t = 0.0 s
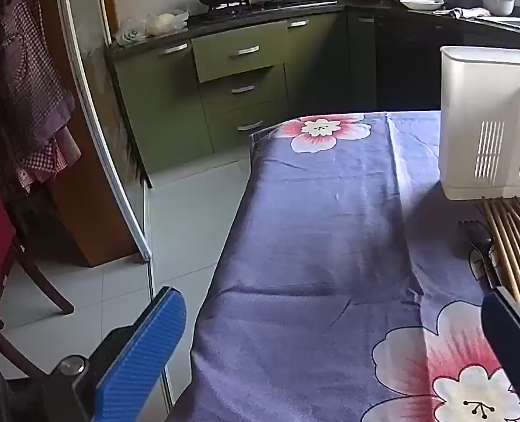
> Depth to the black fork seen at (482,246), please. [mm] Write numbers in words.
two hundred eighty-two millimetres
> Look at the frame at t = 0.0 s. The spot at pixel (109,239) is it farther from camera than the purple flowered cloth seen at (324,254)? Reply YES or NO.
YES
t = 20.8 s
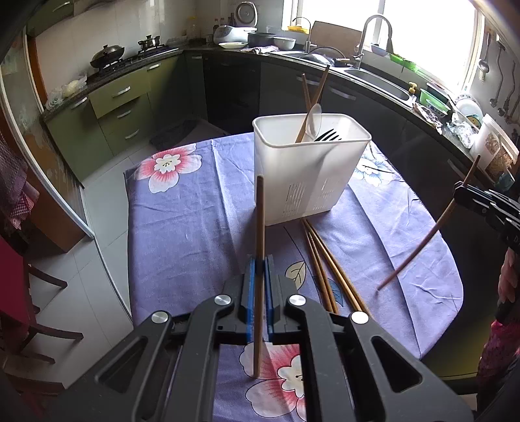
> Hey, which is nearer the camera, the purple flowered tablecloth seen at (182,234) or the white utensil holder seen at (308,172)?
the white utensil holder
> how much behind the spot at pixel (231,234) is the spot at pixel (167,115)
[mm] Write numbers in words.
one thousand two hundred fifty millimetres
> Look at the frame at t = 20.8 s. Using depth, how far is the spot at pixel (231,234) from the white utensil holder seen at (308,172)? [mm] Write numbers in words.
one hundred fifty-one millimetres
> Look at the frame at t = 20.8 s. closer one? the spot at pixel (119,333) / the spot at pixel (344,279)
the spot at pixel (344,279)
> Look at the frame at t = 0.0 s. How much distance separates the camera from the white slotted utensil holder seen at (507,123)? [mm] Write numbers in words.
two hundred seventy-three millimetres
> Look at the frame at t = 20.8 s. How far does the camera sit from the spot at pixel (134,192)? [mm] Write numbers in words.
three hundred fifty-one millimetres
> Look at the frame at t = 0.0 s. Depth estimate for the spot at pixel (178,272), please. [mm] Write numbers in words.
one thousand four hundred fifteen millimetres
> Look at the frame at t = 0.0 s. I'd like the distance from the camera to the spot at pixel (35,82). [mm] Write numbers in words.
nine hundred sixty-five millimetres
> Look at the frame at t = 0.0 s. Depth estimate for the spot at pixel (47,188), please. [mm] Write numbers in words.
one thousand two hundred seventy-seven millimetres
